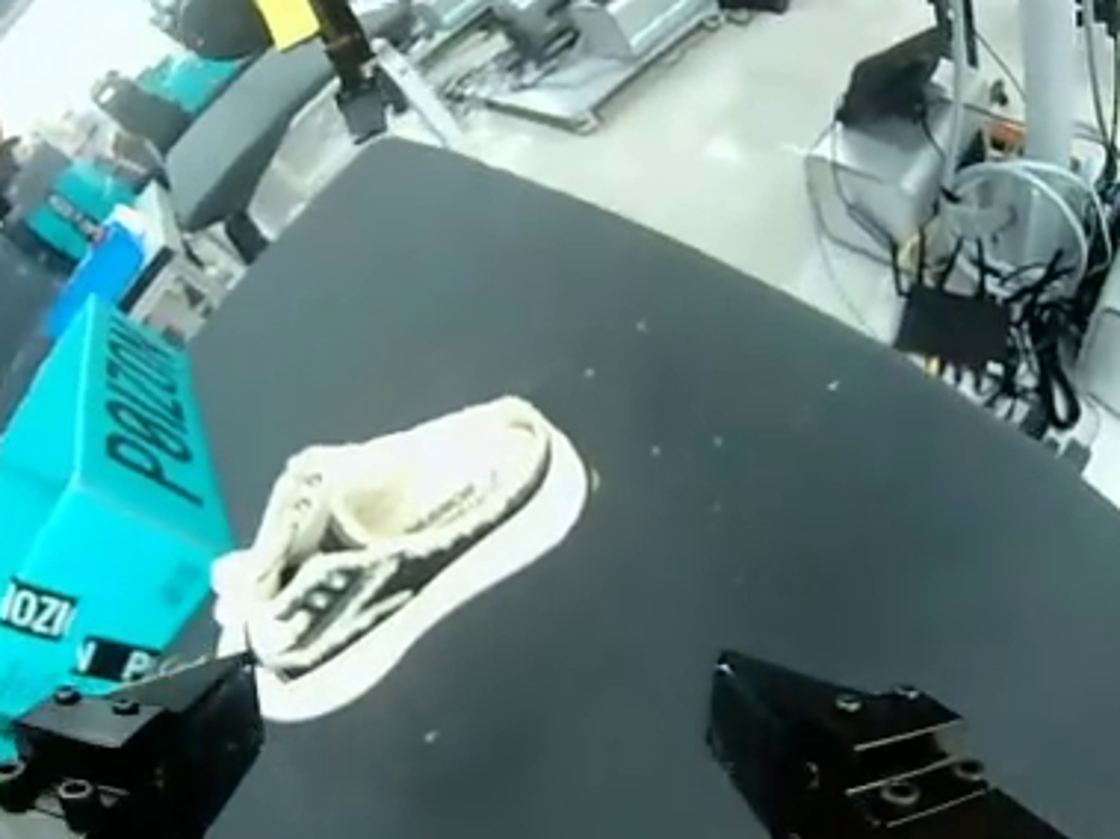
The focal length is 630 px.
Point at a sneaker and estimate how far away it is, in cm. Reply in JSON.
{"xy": [350, 565], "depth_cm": 27.9}
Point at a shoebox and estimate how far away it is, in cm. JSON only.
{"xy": [104, 533], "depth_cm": 40.3}
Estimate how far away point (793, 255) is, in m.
1.158
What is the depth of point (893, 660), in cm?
21.0
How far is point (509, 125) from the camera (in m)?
2.036
